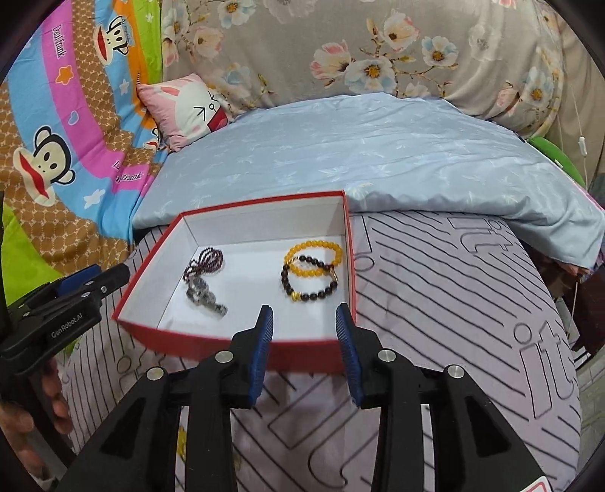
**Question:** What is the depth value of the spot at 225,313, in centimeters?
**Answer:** around 23.7 centimeters

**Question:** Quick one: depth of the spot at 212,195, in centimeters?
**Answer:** around 37.4 centimeters

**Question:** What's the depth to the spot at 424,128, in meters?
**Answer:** around 0.539 meters

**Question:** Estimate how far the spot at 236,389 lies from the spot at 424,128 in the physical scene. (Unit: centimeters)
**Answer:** around 72.5 centimeters

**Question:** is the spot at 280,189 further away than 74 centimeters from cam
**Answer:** no

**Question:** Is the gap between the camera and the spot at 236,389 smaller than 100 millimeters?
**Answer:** yes

